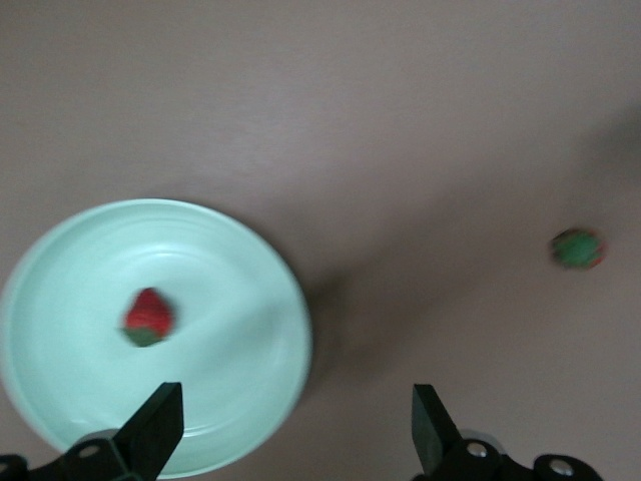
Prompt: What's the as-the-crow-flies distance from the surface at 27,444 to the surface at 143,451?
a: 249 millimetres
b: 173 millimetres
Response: a: 249 millimetres

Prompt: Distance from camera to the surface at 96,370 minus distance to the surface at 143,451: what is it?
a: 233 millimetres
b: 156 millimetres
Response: b: 156 millimetres

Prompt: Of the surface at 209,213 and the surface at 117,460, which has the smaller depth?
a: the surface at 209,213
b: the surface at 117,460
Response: b: the surface at 117,460

